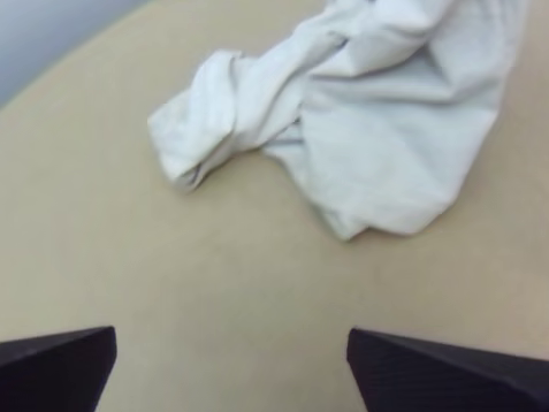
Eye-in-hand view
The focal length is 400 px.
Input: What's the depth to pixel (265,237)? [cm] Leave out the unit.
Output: 24.1
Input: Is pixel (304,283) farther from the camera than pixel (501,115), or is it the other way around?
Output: pixel (501,115)
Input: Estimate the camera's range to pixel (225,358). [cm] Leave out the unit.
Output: 20.5
